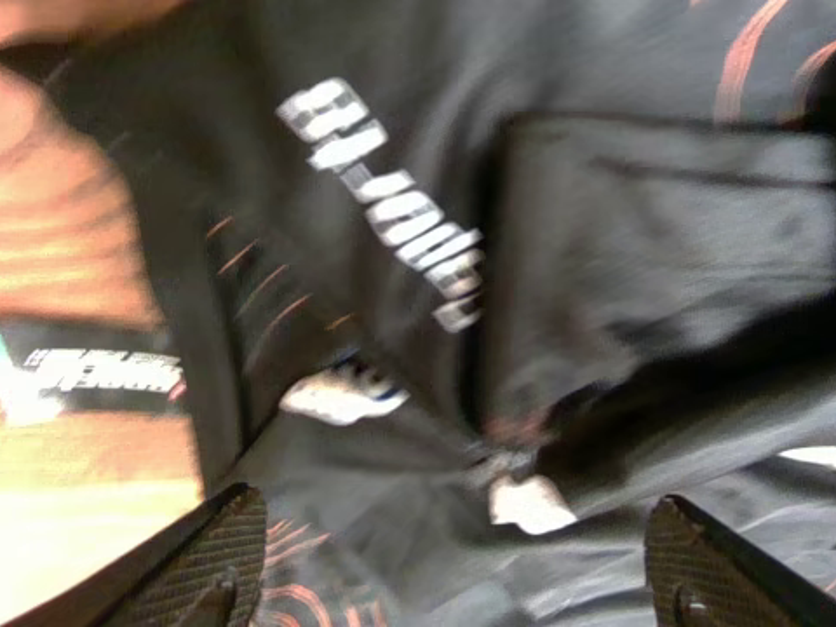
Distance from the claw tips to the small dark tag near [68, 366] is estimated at 4.3 in.
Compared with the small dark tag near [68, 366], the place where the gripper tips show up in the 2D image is lower.
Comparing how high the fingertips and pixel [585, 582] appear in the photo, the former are higher.
